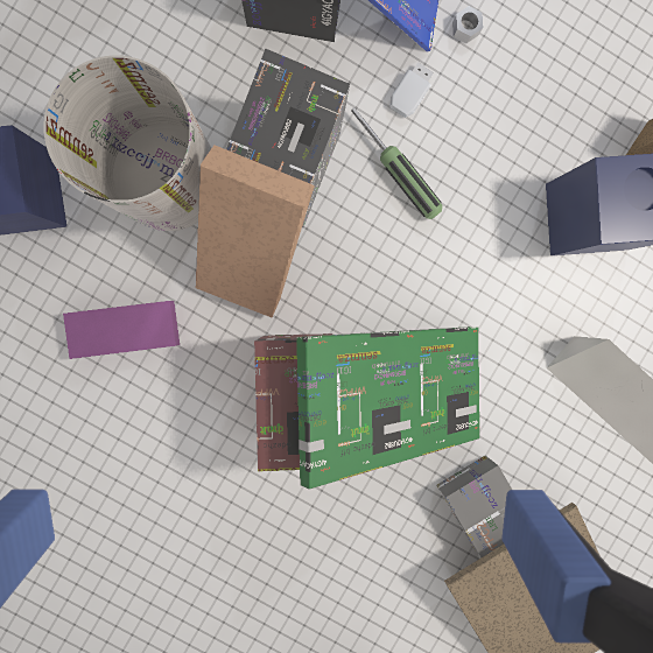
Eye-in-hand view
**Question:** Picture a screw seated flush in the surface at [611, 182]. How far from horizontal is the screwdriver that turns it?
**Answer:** 90°

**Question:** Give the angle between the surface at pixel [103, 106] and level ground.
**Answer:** 90°

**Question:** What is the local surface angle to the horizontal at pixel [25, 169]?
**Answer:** 89°

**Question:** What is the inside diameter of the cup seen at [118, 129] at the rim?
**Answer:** 8 cm

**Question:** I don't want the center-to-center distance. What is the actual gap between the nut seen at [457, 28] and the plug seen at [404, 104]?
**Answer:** 3 cm

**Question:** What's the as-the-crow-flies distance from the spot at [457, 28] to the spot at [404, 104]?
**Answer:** 7 cm

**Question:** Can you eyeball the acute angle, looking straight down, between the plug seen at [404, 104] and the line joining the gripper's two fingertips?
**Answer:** 58°

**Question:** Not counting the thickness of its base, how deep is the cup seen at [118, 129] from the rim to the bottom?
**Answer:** 9 cm

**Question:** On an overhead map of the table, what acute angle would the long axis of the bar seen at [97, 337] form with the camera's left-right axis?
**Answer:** 7°

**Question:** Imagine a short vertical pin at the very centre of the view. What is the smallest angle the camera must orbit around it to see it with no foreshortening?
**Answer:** 87°

